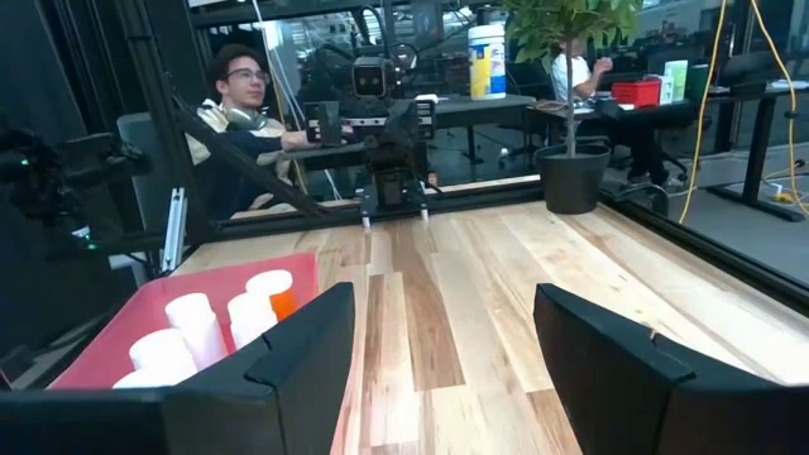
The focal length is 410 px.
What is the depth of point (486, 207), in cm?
76.9
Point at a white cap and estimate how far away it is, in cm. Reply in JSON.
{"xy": [271, 282], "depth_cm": 41.7}
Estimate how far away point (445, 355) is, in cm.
38.1
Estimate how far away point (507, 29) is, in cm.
65.8
